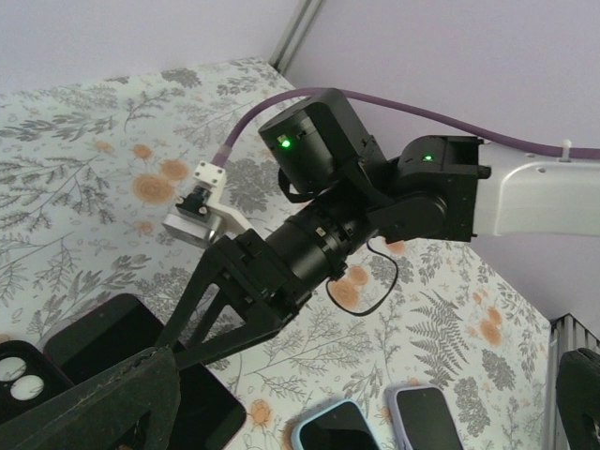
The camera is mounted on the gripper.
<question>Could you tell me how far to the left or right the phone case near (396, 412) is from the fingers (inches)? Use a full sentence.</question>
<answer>In the left-right direction, the phone case near (396, 412) is displaced from the claw by 1.2 in right.</answer>
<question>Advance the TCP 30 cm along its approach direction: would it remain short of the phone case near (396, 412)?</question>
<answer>No</answer>
